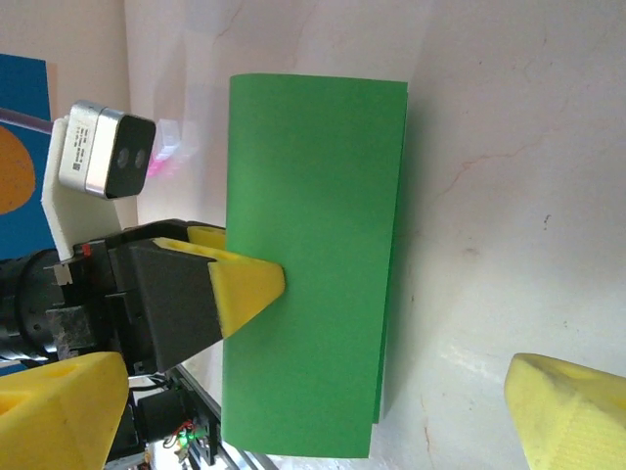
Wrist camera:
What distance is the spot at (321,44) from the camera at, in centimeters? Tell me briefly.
Measured from the camera, the spot at (321,44) is 25.4 cm away.
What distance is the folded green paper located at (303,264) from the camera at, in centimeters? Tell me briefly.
Measured from the camera, the folded green paper located at (303,264) is 18.9 cm away.
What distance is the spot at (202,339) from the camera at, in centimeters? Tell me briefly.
Measured from the camera, the spot at (202,339) is 17.1 cm away.
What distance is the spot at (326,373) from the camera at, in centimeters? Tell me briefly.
Measured from the camera, the spot at (326,373) is 19.7 cm away.
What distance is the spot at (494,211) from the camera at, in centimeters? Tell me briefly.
Measured from the camera, the spot at (494,211) is 16.8 cm away.
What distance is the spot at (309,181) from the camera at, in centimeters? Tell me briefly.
Measured from the camera, the spot at (309,181) is 18.2 cm away.
